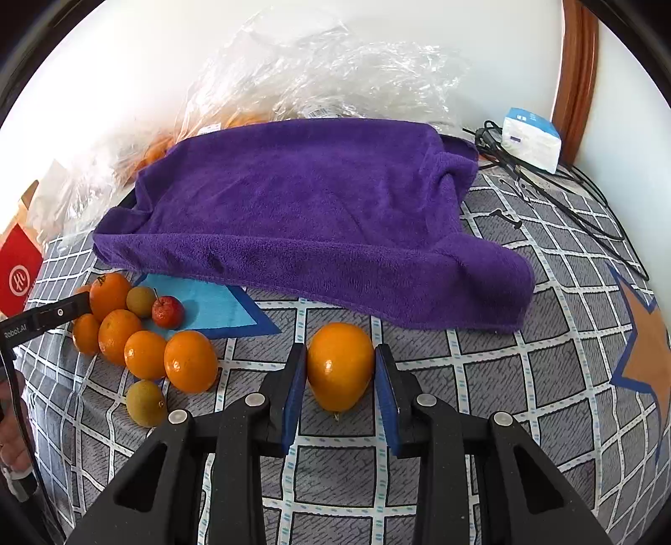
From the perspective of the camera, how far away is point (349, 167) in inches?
9.23

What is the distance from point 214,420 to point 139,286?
142mm

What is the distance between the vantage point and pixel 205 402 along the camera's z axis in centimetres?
11.9

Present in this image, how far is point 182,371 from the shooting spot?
11.1cm

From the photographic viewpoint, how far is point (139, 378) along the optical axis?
0.12 metres

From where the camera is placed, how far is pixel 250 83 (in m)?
0.29

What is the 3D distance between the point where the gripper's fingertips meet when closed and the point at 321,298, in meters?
0.04

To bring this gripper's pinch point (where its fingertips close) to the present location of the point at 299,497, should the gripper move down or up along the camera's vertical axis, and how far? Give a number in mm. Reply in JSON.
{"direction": "down", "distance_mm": 63}

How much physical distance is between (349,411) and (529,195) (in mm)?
271

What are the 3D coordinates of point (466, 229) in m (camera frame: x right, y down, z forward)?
(0.097, -0.043, 0.179)

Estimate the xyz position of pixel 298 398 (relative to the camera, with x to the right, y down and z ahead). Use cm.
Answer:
(-1.5, 4.1, 8.6)

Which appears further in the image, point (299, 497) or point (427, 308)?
point (427, 308)

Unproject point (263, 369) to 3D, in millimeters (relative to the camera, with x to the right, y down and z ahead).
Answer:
(-41, 46, 130)

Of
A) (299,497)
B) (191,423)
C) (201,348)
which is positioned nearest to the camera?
(191,423)

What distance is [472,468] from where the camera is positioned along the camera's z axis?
0.292ft

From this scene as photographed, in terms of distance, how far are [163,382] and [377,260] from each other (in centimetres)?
14.7

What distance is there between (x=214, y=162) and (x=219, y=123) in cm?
8.7

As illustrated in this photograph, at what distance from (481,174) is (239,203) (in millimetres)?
241

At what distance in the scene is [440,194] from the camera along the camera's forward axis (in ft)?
0.54

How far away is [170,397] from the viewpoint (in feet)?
0.39

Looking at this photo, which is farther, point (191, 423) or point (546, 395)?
point (546, 395)

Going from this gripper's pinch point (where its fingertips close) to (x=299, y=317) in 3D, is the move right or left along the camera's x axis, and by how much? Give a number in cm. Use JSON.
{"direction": "left", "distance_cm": 2.5}

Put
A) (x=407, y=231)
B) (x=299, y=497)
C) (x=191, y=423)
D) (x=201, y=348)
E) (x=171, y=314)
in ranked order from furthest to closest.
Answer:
(x=407, y=231) > (x=171, y=314) > (x=201, y=348) > (x=299, y=497) > (x=191, y=423)

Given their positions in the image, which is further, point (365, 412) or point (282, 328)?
point (282, 328)

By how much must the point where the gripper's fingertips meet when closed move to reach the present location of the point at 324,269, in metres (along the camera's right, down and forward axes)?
(-0.009, -0.044, 0.006)

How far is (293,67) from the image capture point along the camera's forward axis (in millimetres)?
280

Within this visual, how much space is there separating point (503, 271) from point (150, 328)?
225 millimetres
